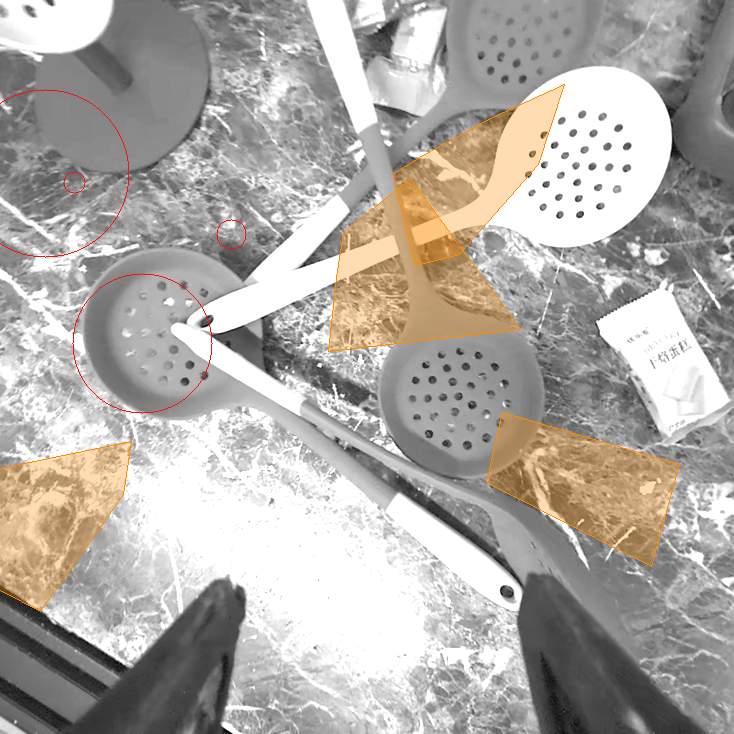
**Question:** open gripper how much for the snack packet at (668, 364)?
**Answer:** 1.9 inches

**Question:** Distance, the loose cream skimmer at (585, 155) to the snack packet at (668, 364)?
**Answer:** 5.5 inches

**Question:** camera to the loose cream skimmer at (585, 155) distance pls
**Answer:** 10.9 inches

